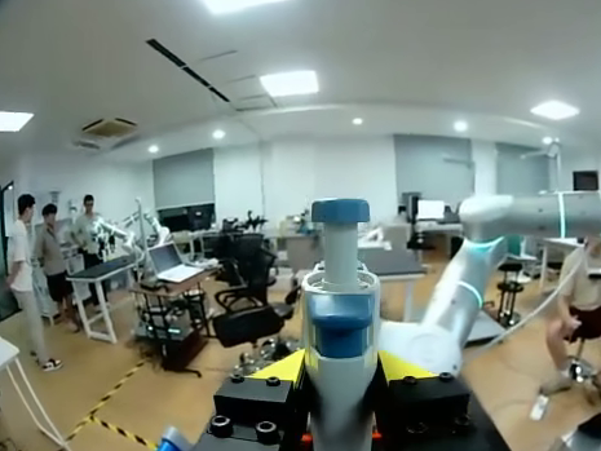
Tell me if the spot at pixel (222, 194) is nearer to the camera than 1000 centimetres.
Yes.
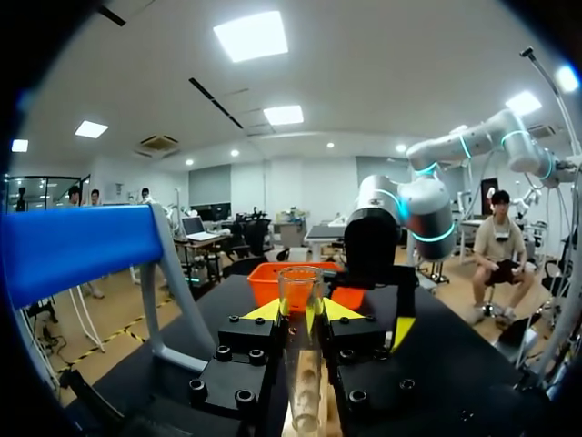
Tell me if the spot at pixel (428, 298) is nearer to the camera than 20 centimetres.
No.
